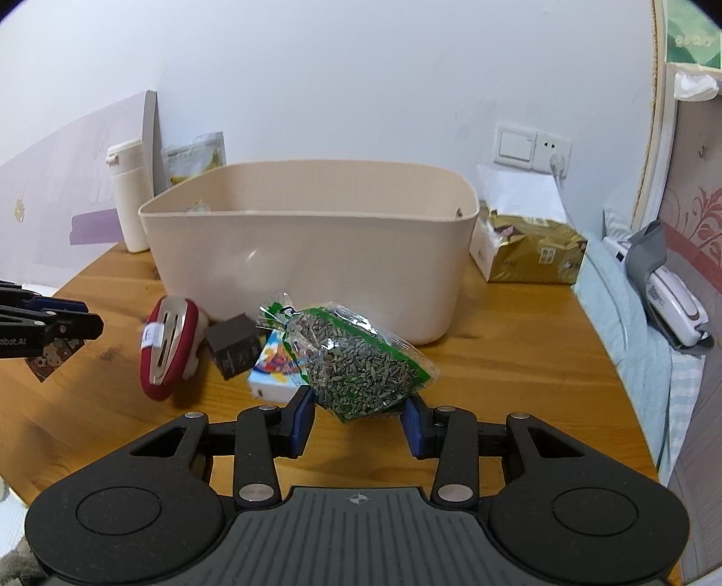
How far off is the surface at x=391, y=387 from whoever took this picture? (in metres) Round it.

approximately 0.12 metres

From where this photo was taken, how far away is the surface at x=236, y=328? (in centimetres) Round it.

approximately 26 centimetres

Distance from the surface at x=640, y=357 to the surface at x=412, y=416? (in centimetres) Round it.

approximately 45 centimetres

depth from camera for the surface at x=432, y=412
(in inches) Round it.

approximately 4 inches

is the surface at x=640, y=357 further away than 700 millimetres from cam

no

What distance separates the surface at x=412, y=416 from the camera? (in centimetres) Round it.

approximately 11 centimetres

